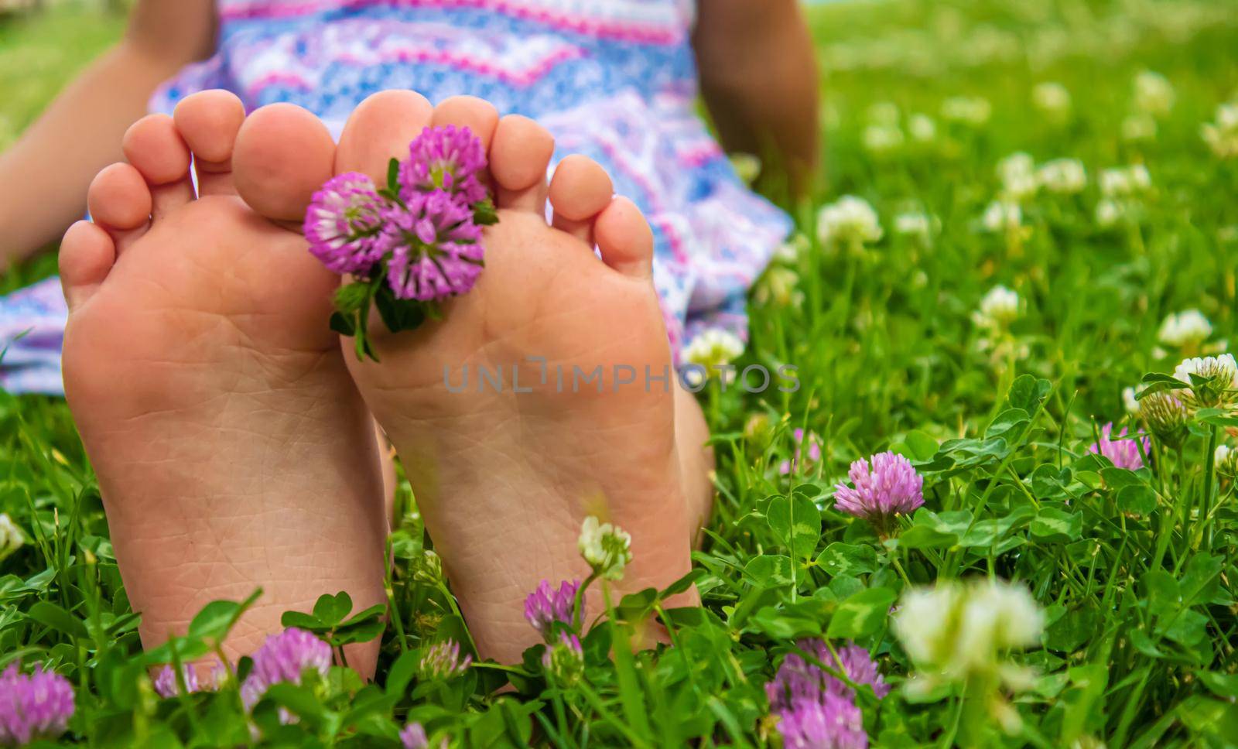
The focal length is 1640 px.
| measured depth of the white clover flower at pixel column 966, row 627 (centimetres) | 22.1 |
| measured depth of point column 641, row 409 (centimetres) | 28.9 |
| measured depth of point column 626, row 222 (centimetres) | 29.4 |
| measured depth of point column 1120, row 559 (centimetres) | 29.2 |
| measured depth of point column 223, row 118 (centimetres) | 29.2 |
